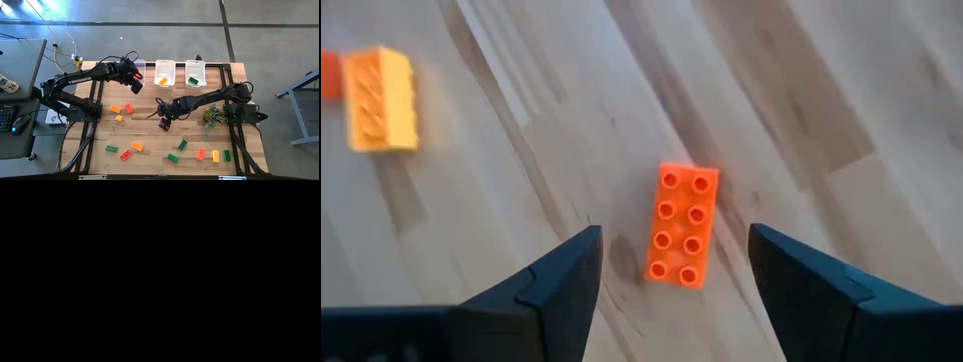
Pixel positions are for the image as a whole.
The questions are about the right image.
How do the red-orange block @ (682, 226) and the orange-yellow block @ (381, 99) compare, which is closer to the camera? Tell me briefly.
That's the red-orange block.

Straight-line distance, the red-orange block @ (682, 226) to the orange-yellow block @ (381, 99)? Use millimeters. Tell me briefly.
roughly 214 millimetres

Next, the distance between the spot at (693, 186) and the spot at (820, 298). Use millimeters. Tell me briefly.
Close to 103 millimetres.

From the camera's viewpoint, is the spot at (820, 298) closer in than the spot at (693, 186)?
Yes

Given the spot at (514, 289) and the spot at (396, 269), return the one closer to the camera. Tell me briefly.
The spot at (514, 289) is closest.

Estimate how far from the lens the spot at (664, 41) is. Use millimeters. Tell me briefly.
Somewhere near 196 millimetres.

What's the camera's distance to the spot at (726, 244)? Use millimeters. Tell me briefly.
Depth: 190 millimetres.

Tell me the distance from the camera to the spot at (648, 205). Use millimeters. Tell me briefly.
It's roughly 199 millimetres from the lens.

